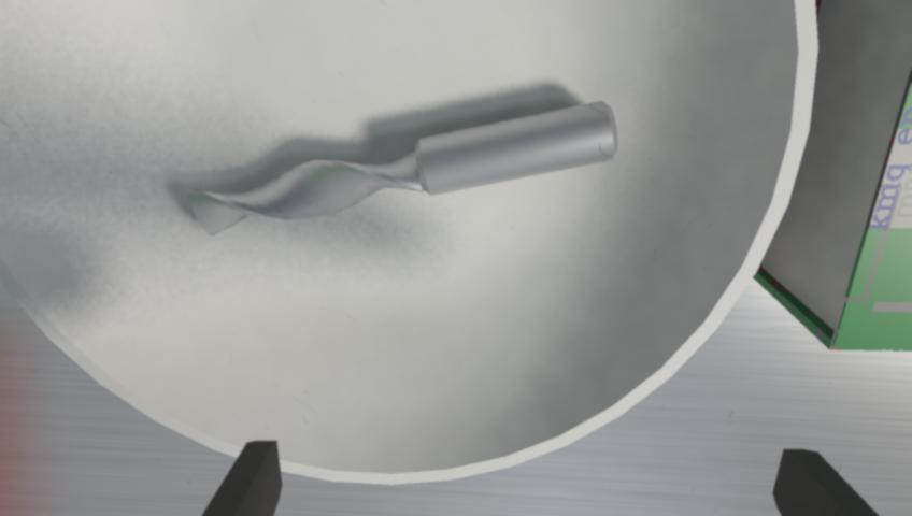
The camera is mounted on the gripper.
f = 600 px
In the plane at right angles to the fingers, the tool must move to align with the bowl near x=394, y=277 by 1.0 in to the left and 0.2 in up.
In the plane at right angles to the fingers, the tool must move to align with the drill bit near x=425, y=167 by 0.7 in to the left and 1.3 in up.
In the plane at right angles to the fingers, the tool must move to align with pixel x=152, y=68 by 2.8 in to the left and 2.0 in up.
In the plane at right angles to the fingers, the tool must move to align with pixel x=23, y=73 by 3.5 in to the left and 2.0 in up.
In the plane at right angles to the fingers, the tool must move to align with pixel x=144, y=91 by 2.9 in to the left and 1.8 in up.
